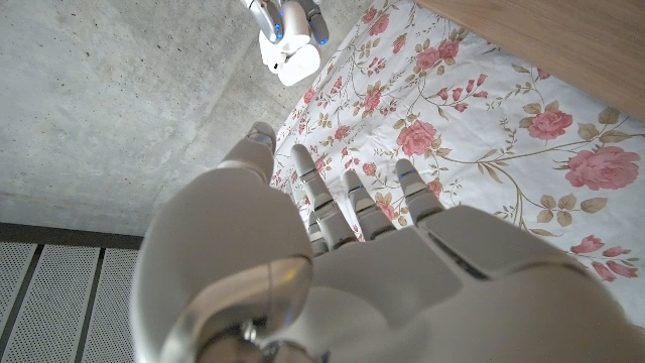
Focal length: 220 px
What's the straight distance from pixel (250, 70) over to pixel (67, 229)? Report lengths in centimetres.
109.0cm

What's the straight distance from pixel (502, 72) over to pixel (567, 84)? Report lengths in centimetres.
9.9cm

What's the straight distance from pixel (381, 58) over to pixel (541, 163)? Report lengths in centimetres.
45.7cm

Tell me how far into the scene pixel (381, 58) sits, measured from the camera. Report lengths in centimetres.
65.0cm

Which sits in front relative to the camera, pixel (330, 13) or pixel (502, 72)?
Pixel (502, 72)

